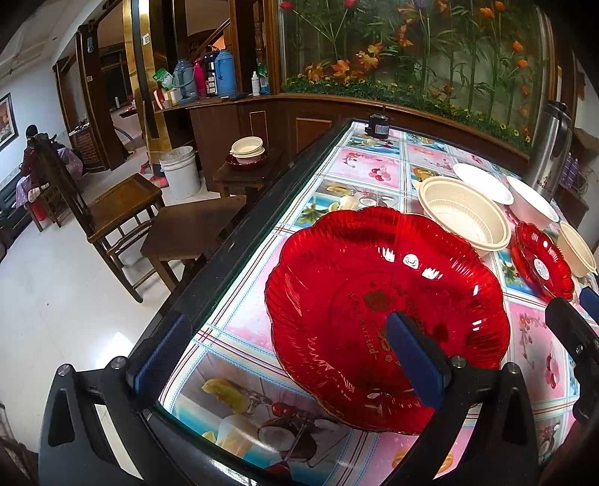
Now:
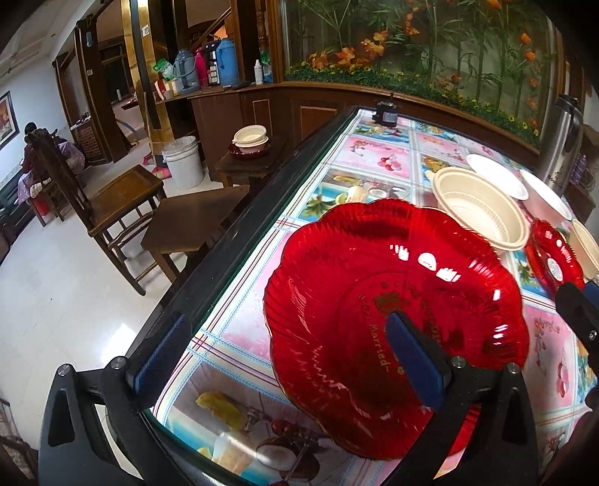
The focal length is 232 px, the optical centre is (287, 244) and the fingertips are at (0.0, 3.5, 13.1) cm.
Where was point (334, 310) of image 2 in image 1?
[327, 305]
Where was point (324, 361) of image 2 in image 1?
[319, 349]
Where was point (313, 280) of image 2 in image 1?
[307, 280]
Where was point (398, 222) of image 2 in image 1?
[385, 228]
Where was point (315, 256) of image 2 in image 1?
[309, 258]
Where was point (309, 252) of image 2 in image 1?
[304, 255]
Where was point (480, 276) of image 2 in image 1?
[461, 274]
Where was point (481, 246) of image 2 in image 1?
[462, 247]
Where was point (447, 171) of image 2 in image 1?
[433, 180]
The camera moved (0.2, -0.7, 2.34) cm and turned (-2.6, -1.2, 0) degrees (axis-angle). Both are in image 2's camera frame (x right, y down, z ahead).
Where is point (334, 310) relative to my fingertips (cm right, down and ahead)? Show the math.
Same point in image 1: (327, 305)
Lens distortion: small
Without the rotation = (327, 305) rotated by (2.6, 1.2, 0) degrees = (332, 294)
Shift in y = 294 − 310 = -16 px
Pixels from centre = 294 − 244 = 50 px
Depth = (focal length × move down − pixels from centre × move ahead) / shift = (232 × (-0.7) − 50 × 2.34) / (-16) = (-162.4 − 117) / (-16) = -279.4 / (-16) = 17.5 cm
Right of the camera ≈ 3.6 cm
Down from the camera ≈ 5.2 cm
From the fingertips = (right, down, depth) − fingertips = (3.6, 5.2, 17.5) − (0.0, 3.5, 13.1) = (3.6, 1.7, 4.4) cm
Would closing now pinch that exact spot? no
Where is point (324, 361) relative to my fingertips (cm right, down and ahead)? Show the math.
Same point in image 1: (319, 349)
Lens distortion: too large to triangulate
Depth ≈ 13.8 cm
Right of the camera ≈ 2.4 cm
Down from the camera ≈ 7.8 cm
From the fingertips = (right, down, depth) − fingertips = (2.4, 7.8, 13.8) − (0.0, 3.5, 13.1) = (2.4, 4.3, 0.7) cm
Would closing now pinch that exact spot? no
